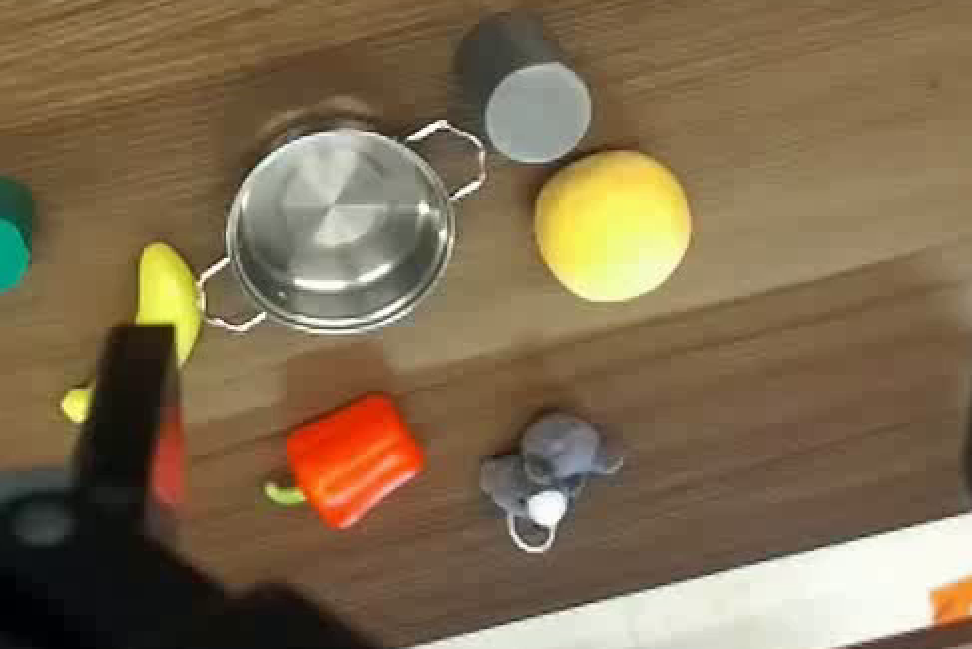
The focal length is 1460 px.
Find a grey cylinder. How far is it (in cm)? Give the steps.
Pixel: (527, 102)
Opposite edges: (473, 126), (564, 58)
Size in pixels = sqrt((564 - 473)**2 + (126 - 58)**2) = 114 px
Physical size ~ 4.5 cm
Distance from the camera = focal length * physical size / size in pixels = 1460 * 4.5 / 114 = 57.6 cm
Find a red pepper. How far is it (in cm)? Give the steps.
Pixel: (360, 458)
Opposite edges: (301, 491), (405, 427)
Size in pixels = sqrt((405 - 301)**2 + (491 - 427)**2) = 122 px
Physical size ~ 5.8 cm
Distance from the camera = focal length * physical size / size in pixels = 1460 * 5.8 / 122 = 69.4 cm
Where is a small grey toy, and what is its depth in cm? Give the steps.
Pixel: (535, 478)
Opposite edges: (508, 513), (594, 427)
Size in pixels = sqrt((594 - 508)**2 + (513 - 427)**2) = 122 px
Physical size ~ 6.2 cm
Distance from the camera = focal length * physical size / size in pixels = 1460 * 6.2 / 122 = 74.2 cm
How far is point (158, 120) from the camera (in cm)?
64.3
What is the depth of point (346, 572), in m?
0.768
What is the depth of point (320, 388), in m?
0.713
